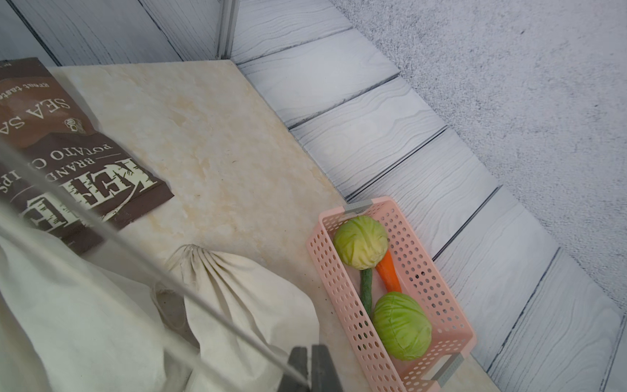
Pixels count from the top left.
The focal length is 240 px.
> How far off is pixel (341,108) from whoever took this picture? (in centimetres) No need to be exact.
57
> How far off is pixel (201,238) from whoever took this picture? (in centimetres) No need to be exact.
37
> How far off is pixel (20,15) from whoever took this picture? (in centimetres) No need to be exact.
39
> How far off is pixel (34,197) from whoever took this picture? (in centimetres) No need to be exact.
28
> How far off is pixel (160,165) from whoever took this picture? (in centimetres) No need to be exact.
40
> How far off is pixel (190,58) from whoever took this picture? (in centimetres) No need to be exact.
60
